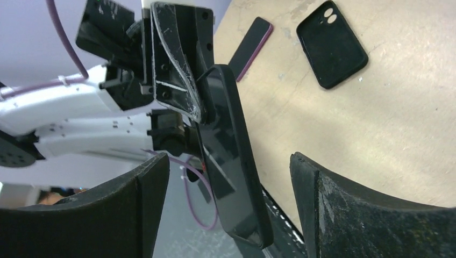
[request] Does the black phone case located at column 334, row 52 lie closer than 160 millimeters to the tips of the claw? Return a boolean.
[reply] False
